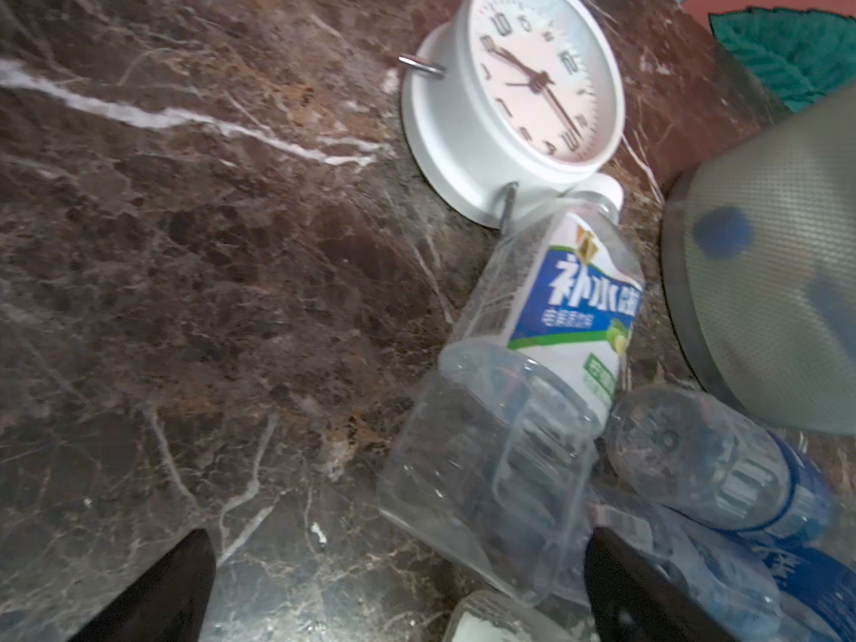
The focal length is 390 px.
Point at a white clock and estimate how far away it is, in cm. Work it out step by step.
Pixel: (521, 116)
Edge pixels: (410, 146), (608, 45)
Size in pixels = √((608 − 410)² + (146 − 45)²) = 222 px
Physical size ≈ 11.9 cm
Distance = focal length × physical size / size in pixels = 390 × 11.9 / 222 = 20.9 cm
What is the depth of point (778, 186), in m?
0.242
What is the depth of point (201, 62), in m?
0.173
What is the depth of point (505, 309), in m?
0.161
